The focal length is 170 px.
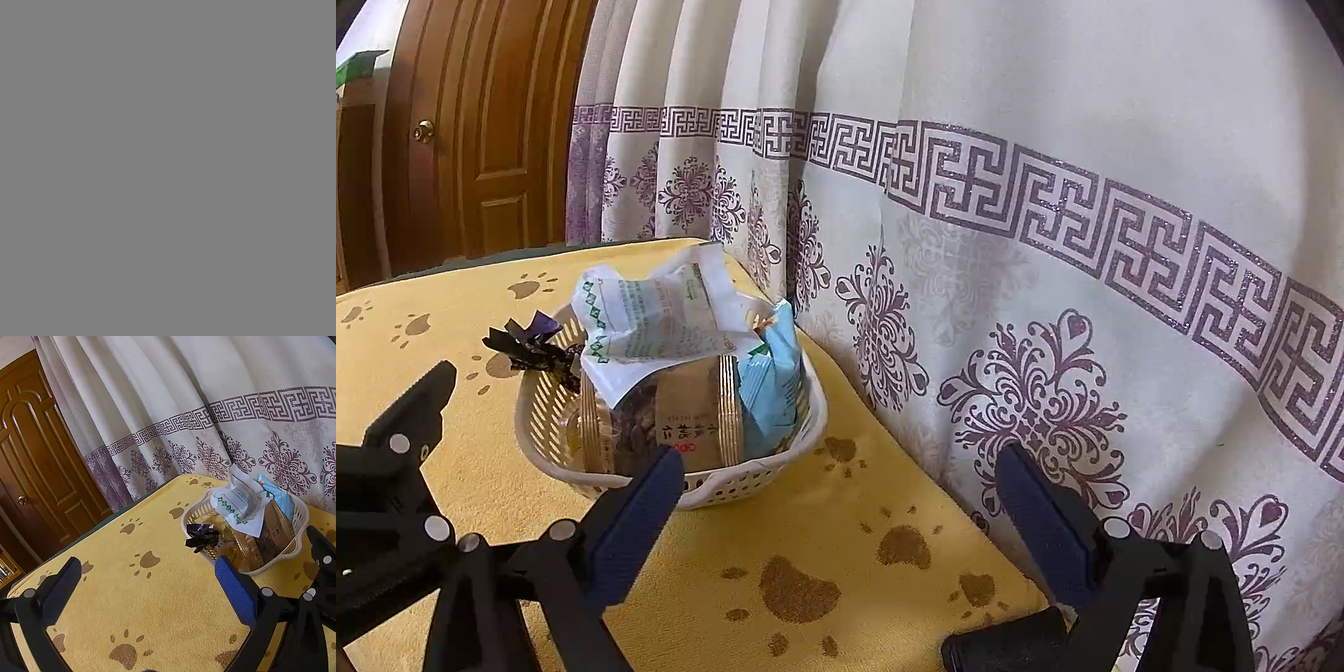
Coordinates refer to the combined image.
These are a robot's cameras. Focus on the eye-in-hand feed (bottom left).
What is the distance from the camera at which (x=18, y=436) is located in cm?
76.2

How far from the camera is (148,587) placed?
0.252 metres

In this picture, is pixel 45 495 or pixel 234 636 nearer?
pixel 234 636

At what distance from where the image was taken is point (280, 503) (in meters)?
0.187

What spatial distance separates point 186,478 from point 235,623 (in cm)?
45.4

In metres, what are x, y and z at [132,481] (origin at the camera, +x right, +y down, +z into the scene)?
(-0.159, -0.101, 0.734)

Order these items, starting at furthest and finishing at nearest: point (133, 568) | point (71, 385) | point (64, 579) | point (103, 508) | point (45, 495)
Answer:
point (103, 508) > point (45, 495) > point (71, 385) > point (133, 568) > point (64, 579)

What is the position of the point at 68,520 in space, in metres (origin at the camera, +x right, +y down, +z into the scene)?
(-0.762, 0.121, 1.122)

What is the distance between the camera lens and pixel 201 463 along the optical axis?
517mm

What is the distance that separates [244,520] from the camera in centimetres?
17.3

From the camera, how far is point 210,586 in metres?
0.219

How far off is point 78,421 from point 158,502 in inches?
25.97

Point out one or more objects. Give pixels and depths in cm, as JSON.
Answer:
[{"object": "dark wrapper", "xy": [201, 538], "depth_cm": 17.9}]

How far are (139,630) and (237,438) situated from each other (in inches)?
16.08

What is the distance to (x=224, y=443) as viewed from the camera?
0.378m

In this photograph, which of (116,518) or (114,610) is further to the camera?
(116,518)

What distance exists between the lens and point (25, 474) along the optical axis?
2.848 ft

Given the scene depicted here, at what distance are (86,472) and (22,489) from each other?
0.532 m
